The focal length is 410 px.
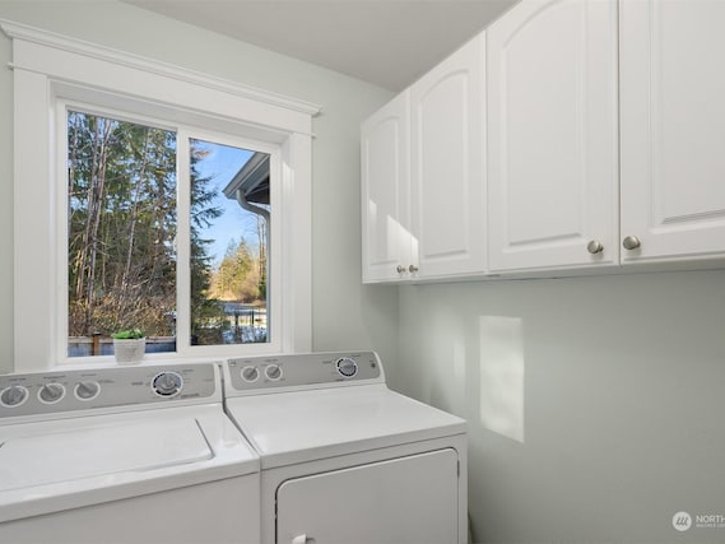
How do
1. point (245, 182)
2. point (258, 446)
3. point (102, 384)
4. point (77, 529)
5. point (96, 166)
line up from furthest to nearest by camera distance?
1. point (245, 182)
2. point (96, 166)
3. point (102, 384)
4. point (258, 446)
5. point (77, 529)

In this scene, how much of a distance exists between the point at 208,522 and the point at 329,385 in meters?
0.88

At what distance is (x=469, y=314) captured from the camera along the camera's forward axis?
187 cm

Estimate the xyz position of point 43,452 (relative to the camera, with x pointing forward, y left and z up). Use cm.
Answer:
(109, 86, -49)

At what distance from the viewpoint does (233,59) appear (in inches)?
74.6

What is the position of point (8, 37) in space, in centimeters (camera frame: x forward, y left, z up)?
(145, 127, 84)

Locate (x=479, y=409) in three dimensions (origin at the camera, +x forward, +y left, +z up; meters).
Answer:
(1.79, -0.52, -0.61)

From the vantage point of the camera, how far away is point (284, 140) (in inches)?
82.8

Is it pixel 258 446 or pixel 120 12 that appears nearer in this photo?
pixel 258 446

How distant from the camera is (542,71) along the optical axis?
118 cm

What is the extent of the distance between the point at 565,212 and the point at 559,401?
75cm

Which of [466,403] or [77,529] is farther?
[466,403]

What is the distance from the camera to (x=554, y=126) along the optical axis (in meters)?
1.15

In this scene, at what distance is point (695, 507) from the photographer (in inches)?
44.7

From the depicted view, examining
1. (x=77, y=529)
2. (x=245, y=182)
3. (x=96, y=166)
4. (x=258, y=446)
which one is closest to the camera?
(x=77, y=529)

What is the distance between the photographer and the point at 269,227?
2.14 meters

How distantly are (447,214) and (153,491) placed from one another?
1.23m

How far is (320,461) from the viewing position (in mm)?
1131

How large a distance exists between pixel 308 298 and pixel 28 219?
116 cm

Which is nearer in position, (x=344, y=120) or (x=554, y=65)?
(x=554, y=65)

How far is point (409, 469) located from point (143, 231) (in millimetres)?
1500

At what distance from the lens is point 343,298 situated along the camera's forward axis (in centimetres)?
217

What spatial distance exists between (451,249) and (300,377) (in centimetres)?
86
